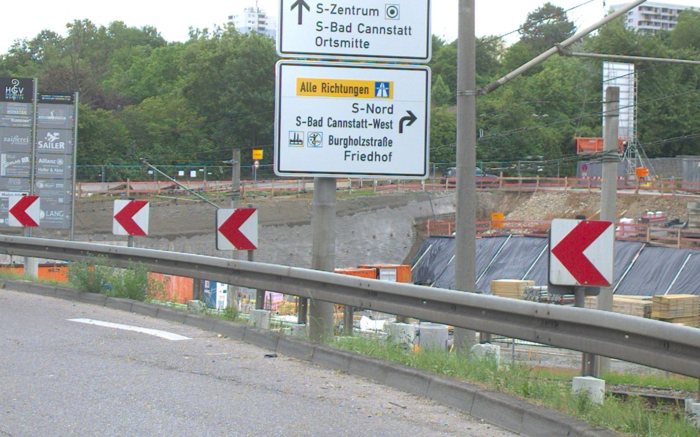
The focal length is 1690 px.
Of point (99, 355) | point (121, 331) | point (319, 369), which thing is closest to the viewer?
point (319, 369)

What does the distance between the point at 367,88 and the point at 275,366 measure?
4.33 m

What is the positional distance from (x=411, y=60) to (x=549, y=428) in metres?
8.74

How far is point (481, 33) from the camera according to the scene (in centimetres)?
1876

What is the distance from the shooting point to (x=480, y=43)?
18774 mm

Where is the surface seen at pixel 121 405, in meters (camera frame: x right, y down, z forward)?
(-1.70, 1.38, 12.48)

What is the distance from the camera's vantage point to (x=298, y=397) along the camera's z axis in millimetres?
13022

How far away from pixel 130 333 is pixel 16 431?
7.42 m

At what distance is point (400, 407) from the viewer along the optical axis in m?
12.4

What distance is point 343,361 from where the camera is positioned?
599 inches

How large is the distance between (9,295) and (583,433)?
15.8 meters

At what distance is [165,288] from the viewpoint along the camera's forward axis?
22.2m

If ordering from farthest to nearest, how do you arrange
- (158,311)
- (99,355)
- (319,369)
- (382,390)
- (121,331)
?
(158,311), (121,331), (99,355), (319,369), (382,390)

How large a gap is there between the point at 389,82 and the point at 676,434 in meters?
8.80

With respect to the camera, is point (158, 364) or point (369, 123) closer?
point (158, 364)

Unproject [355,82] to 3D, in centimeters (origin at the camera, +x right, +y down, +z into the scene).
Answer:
(6, -149, 1857)

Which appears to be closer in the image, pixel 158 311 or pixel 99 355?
pixel 99 355

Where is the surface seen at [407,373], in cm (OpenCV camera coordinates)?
(46, 124, 1360)

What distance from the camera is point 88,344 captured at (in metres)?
17.5

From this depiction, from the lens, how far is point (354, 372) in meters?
14.9

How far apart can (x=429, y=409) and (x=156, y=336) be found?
6.35 metres

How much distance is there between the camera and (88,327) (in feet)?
63.0
